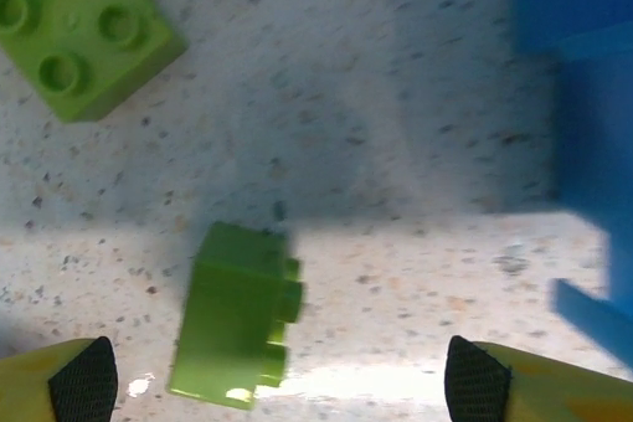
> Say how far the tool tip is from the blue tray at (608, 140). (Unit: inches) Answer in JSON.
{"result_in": 3.5}
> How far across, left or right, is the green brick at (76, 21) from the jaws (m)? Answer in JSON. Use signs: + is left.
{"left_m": 0.044}
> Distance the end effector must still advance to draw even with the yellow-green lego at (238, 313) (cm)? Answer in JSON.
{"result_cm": 0.9}
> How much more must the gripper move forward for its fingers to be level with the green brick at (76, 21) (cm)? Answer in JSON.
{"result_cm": 3.8}
